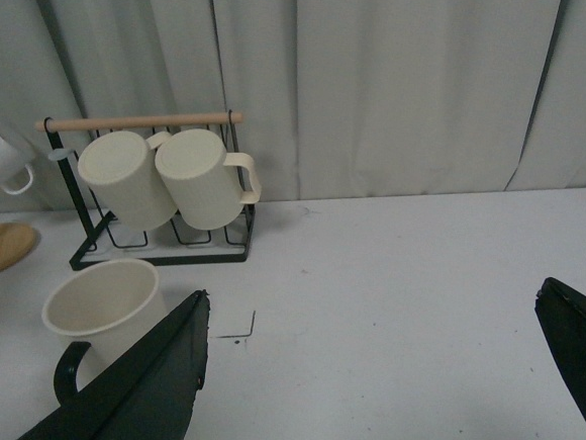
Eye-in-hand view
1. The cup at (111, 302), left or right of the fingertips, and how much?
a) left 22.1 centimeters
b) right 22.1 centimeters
a
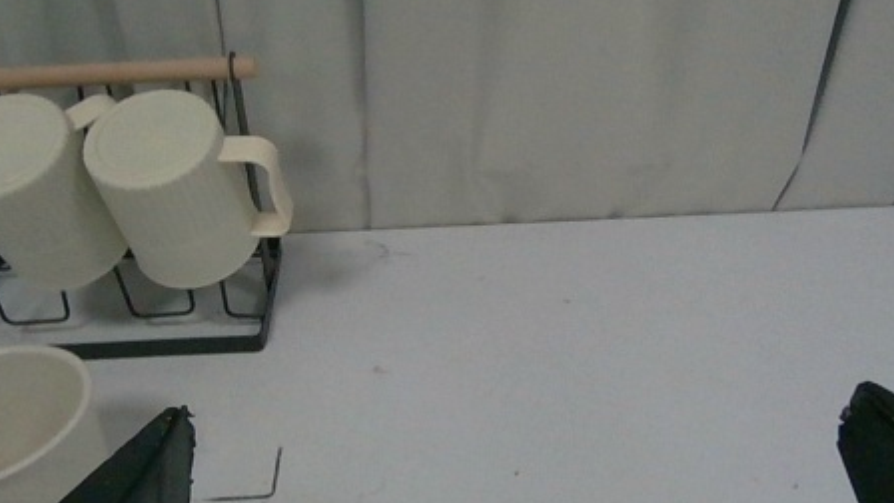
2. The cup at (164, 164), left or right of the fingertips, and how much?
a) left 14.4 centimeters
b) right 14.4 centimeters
a
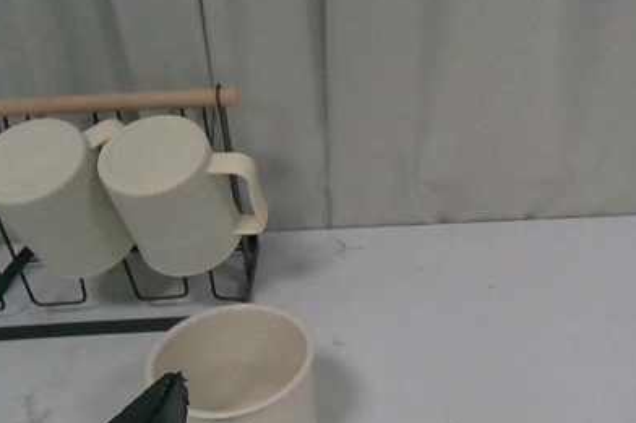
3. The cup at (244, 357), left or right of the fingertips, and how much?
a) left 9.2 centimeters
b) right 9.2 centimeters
a
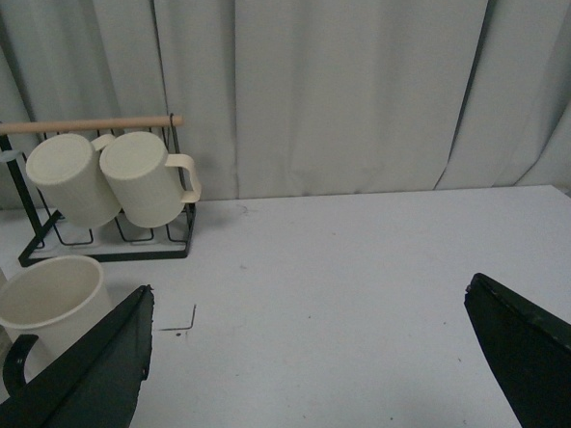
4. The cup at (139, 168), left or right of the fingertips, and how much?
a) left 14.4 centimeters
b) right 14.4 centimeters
a
